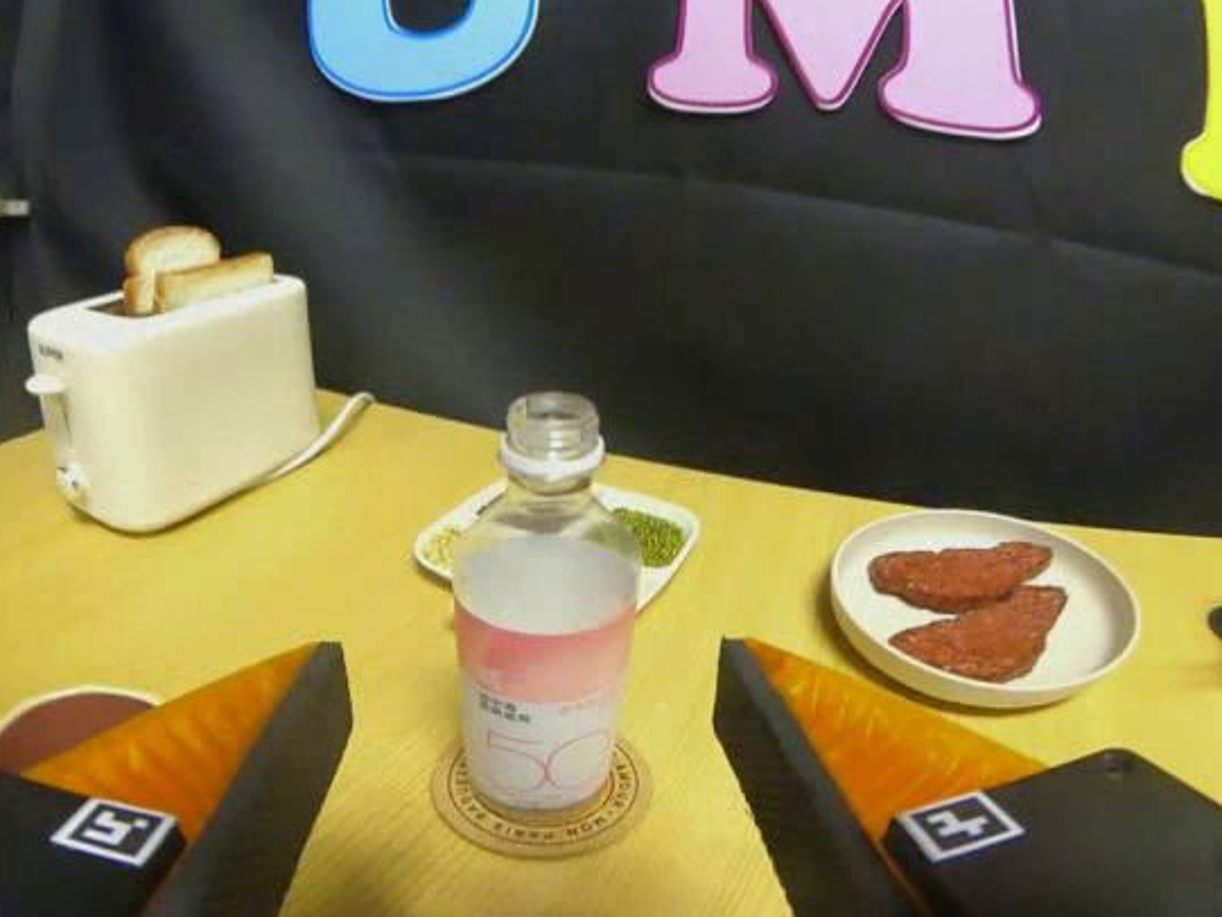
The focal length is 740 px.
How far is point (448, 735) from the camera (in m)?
0.29
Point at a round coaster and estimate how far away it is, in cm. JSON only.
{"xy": [545, 834], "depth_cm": 22.1}
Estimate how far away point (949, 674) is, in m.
0.28
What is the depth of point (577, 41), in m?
0.61
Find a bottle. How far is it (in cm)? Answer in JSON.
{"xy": [545, 617], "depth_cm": 19.1}
